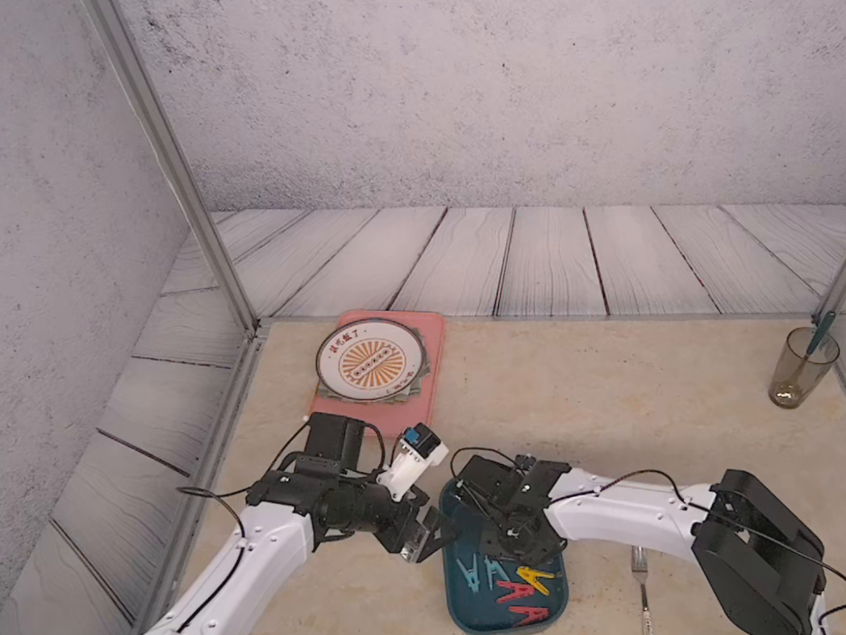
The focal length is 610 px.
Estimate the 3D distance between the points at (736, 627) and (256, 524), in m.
0.443
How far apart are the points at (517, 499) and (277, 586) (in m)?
0.260
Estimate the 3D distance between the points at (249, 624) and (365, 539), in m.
0.244
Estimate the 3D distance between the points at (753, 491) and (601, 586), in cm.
41.8
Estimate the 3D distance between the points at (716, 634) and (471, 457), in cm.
43.6
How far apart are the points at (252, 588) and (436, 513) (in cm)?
25.8
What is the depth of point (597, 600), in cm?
87.5
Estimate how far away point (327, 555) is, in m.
0.922
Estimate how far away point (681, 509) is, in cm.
54.6
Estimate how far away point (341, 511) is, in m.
0.635
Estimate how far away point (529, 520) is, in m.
0.656
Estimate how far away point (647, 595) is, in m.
0.876
